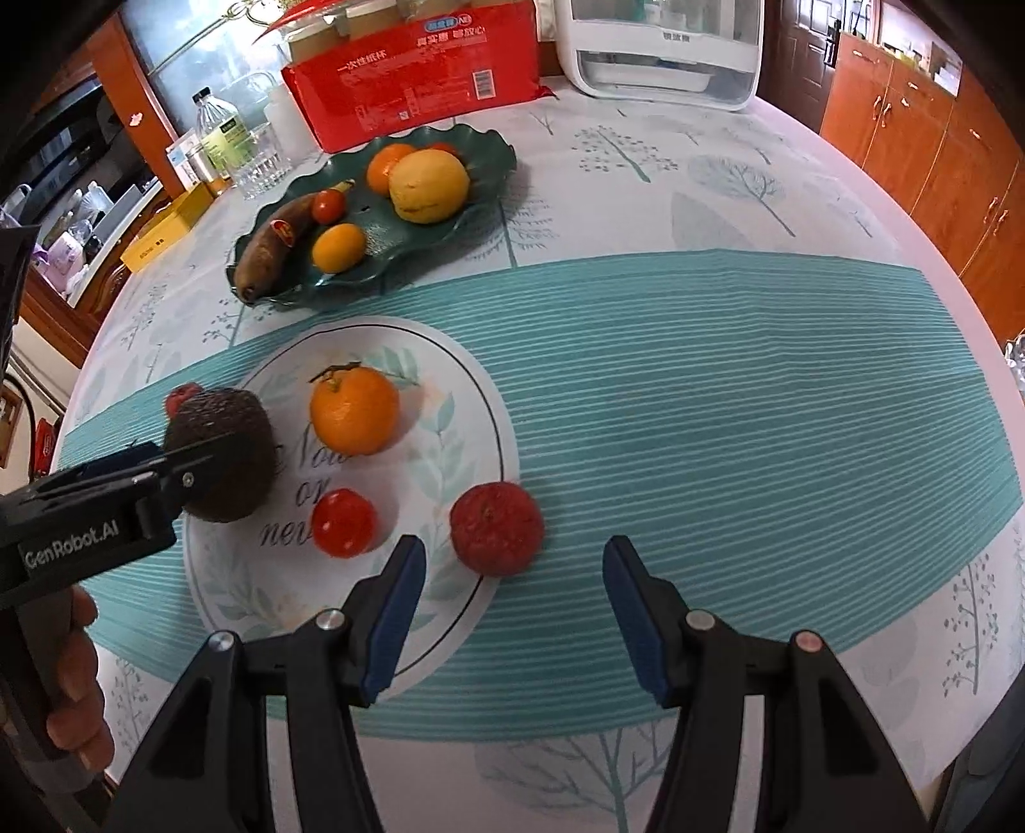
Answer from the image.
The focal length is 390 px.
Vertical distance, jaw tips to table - 1.8 cm.
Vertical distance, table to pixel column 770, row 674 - 7.0 cm.
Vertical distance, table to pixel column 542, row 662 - 0.0 cm.
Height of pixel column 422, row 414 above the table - 0.0 cm.
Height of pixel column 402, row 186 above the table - 4.2 cm.
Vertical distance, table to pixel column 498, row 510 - 2.6 cm.
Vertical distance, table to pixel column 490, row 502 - 2.5 cm.
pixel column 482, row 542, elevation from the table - 2.4 cm.
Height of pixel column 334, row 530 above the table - 2.1 cm.
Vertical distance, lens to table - 15.0 cm.
